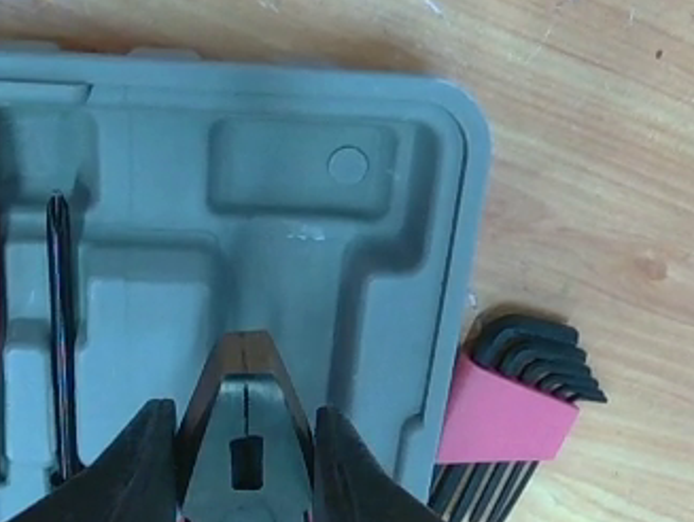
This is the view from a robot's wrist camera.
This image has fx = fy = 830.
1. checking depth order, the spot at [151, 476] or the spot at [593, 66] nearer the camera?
Looks like the spot at [151, 476].
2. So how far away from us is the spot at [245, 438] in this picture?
Estimated at 13.3 cm.
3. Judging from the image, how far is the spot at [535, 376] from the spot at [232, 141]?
I'd say 9.3 cm.
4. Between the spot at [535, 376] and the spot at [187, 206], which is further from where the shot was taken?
I think the spot at [535, 376].
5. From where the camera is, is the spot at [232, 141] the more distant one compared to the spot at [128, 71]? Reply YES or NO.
YES
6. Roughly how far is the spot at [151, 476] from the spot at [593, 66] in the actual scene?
approx 12.7 cm
